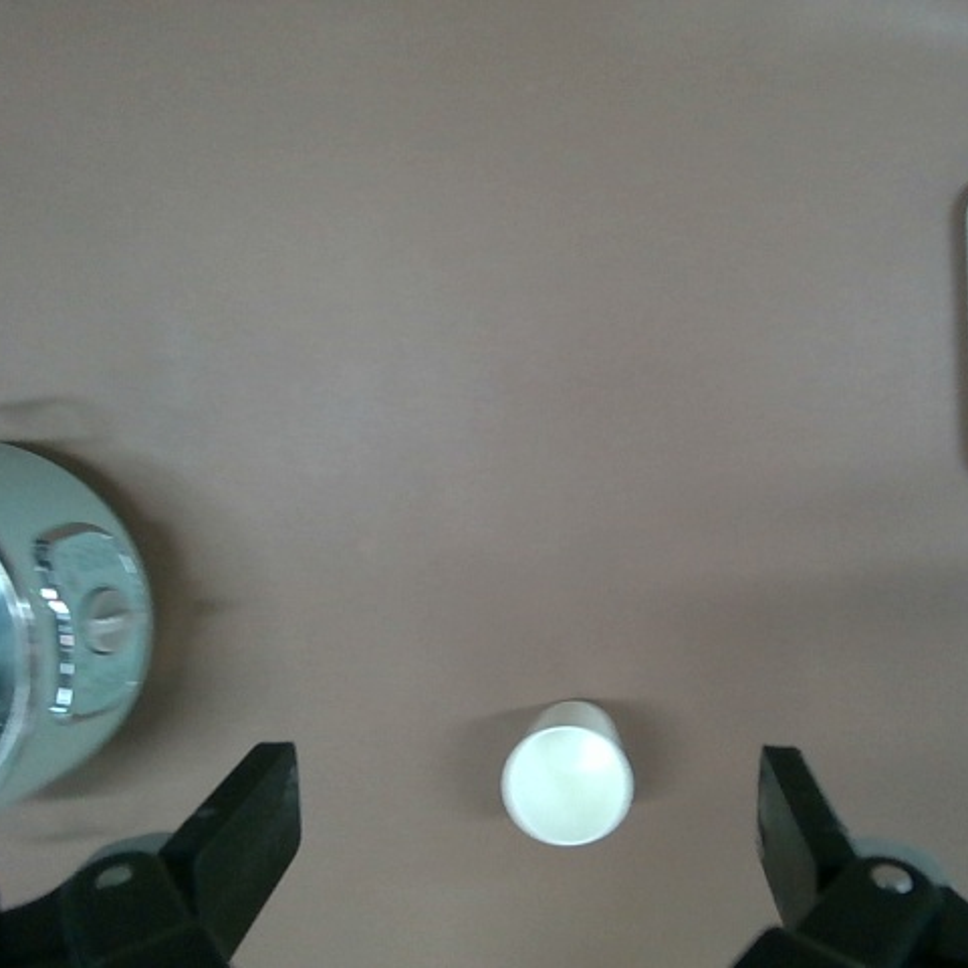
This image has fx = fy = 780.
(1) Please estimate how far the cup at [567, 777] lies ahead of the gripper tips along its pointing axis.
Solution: around 12.0 inches
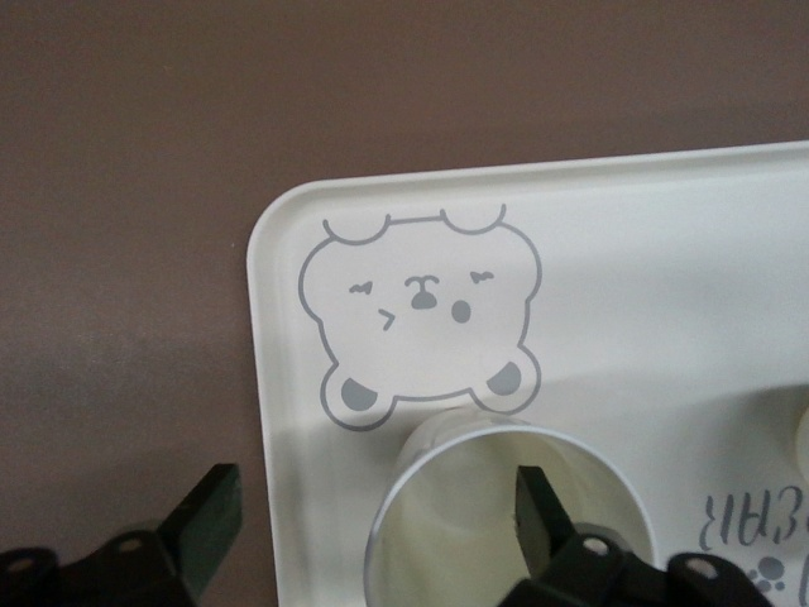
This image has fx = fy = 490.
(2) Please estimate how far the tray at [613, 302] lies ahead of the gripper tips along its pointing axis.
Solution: around 2.1 inches
